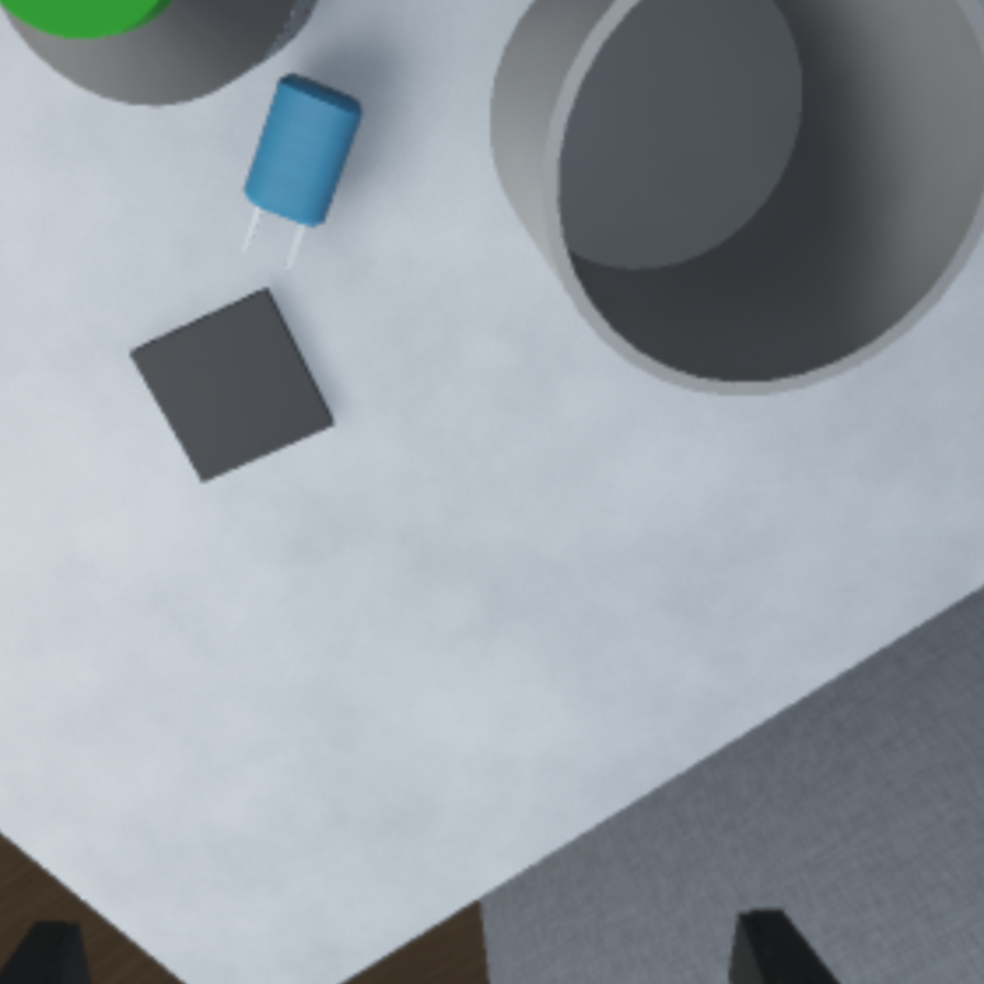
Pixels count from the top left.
| pre-approach fingertip alignment for the mug at pixel (754, 141) (meters) | 0.100 right, then 0.056 up |
| the mug at pixel (754, 141) camera range (meters) | 0.327 |
| range to the charger at pixel (302, 155) from gripper tips (meters) | 0.229 |
| claw tip to the point at (152, 442) distance (meters) | 0.258 |
| the tile at pixel (232, 386) fingertip range (meters) | 0.245 |
